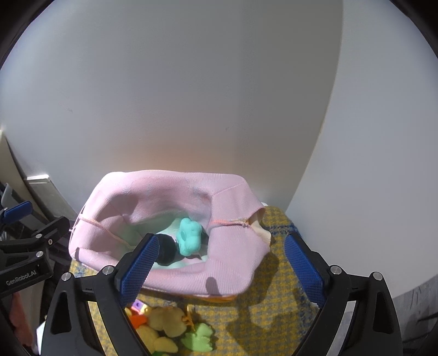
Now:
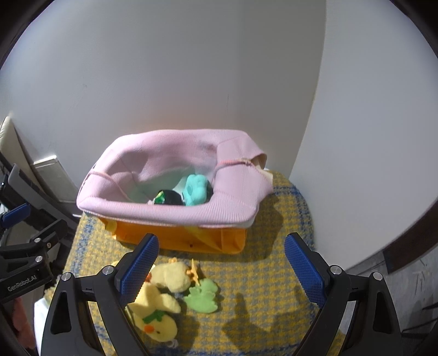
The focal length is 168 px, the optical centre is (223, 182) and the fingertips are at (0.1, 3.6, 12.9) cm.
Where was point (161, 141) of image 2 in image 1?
[151, 184]
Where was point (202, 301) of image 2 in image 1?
[198, 344]
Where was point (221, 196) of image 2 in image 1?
[215, 264]
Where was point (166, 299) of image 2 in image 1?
[164, 342]
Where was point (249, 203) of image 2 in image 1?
[244, 274]
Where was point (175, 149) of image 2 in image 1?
[167, 193]
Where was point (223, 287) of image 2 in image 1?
[217, 329]
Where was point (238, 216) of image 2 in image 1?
[232, 289]
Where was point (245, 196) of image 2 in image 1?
[240, 266]
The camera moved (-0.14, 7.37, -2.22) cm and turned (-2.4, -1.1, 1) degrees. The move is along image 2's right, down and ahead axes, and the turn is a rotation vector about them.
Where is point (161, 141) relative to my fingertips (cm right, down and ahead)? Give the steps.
In image 1: (151, 184)
Lens distortion: too large to triangulate
Depth by eye ≈ 30.1 cm
Right of the camera ≈ -11.9 cm
Down from the camera ≈ -7.9 cm
From the fingertips = (right, down, depth) - fingertips = (-11.9, -7.9, 30.1) - (0.1, 3.6, 12.9) = (-12.0, -11.5, 17.2) cm
Would the fingertips close on that exact spot? no
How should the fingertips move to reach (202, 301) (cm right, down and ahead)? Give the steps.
In image 1: (198, 344)
Lens distortion: too large to triangulate
Depth by eye ≈ 21.8 cm
Right of the camera ≈ -3.2 cm
Down from the camera ≈ 19.1 cm
From the fingertips = (right, down, depth) - fingertips = (-3.2, 19.1, 21.8) - (0.1, 3.6, 12.9) = (-3.3, 15.5, 8.9) cm
Would the fingertips close on that exact spot? no
